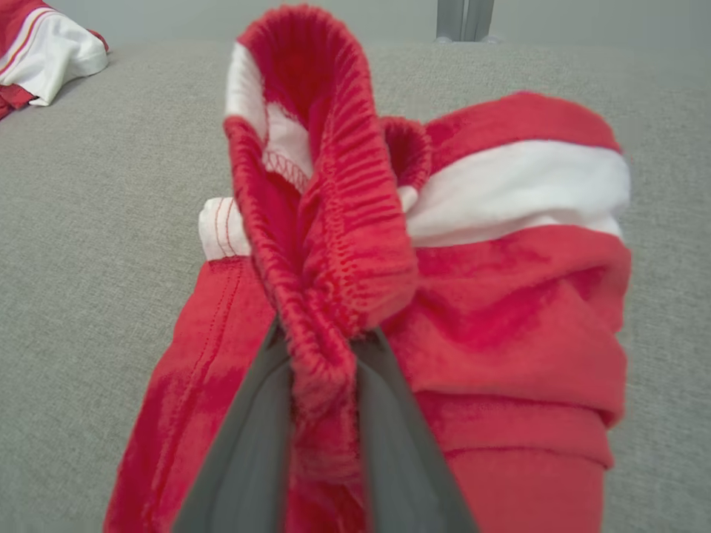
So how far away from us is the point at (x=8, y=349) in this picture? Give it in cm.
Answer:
17.9 centimeters
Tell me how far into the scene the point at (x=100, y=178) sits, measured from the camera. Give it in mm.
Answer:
243 millimeters
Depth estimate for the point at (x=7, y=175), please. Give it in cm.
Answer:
26.6 centimeters
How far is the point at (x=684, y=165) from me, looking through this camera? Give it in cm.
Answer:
19.8 centimeters
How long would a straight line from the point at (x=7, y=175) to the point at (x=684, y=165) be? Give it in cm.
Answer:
46.4 centimeters
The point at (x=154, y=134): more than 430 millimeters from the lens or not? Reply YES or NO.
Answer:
NO
